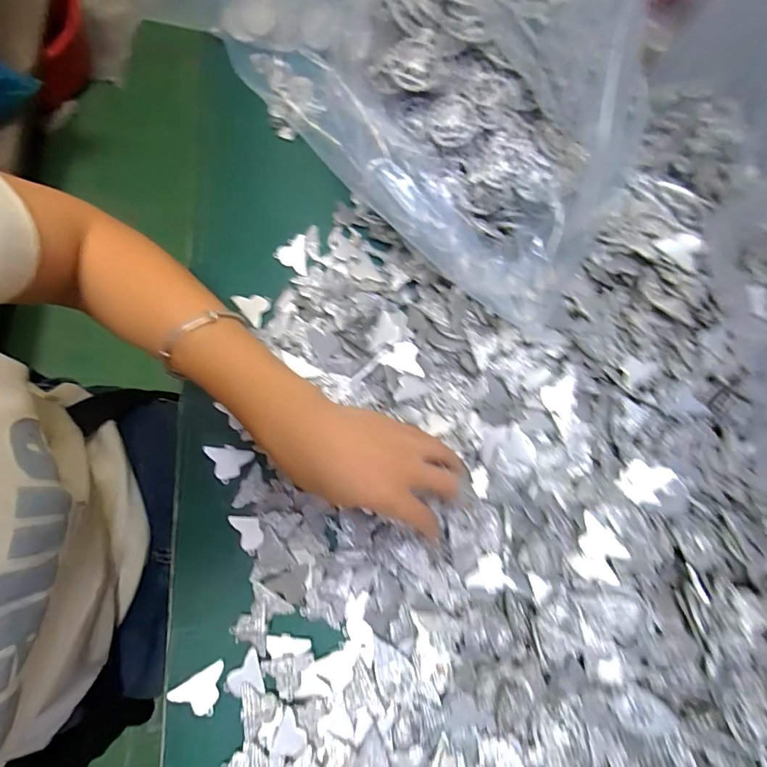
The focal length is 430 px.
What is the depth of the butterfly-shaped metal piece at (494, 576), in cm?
31.9
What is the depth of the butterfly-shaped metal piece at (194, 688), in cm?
29.2
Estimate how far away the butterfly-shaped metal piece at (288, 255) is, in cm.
38.7
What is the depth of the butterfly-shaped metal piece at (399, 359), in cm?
35.3
